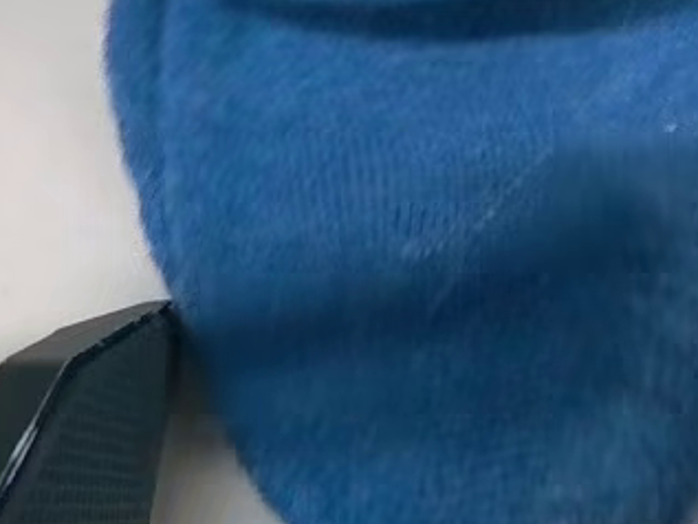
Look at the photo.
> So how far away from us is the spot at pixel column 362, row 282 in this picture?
9.5 centimeters.
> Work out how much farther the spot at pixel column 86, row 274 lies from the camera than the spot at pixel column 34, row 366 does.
3.0 centimeters.
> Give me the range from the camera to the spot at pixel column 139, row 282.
10.2 centimeters.
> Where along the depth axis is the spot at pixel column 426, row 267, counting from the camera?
9.5 centimeters.
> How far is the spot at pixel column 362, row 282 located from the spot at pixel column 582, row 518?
3.4 centimeters.
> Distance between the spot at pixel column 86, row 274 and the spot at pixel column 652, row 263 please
6.6 centimeters.
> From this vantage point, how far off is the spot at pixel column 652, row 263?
9.4 centimeters.
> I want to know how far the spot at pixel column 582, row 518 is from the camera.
8.9 centimeters.
